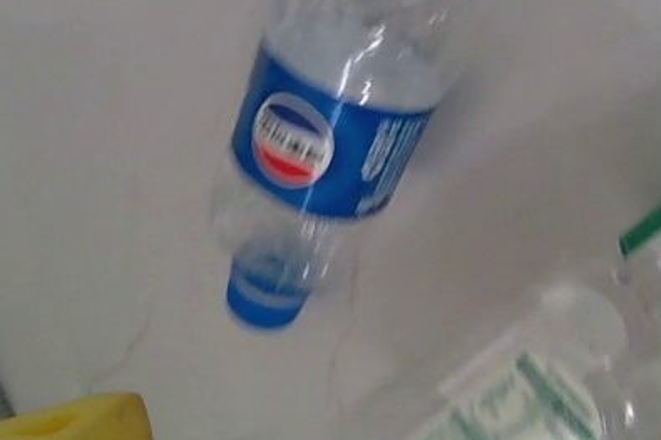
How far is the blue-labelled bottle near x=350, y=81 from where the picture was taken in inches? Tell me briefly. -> 6.9 in, roughly.
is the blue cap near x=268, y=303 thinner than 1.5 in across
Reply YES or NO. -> YES
